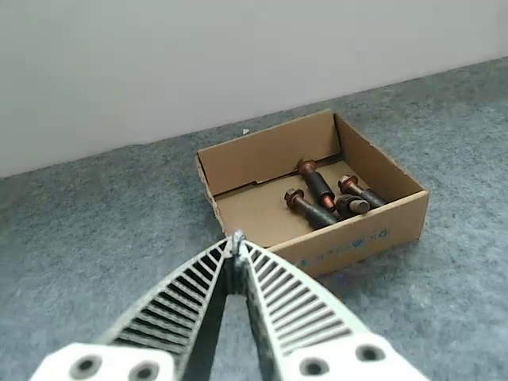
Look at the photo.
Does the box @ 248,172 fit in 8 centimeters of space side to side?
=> Nope
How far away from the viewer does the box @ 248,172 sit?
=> Approx. 14.7 inches
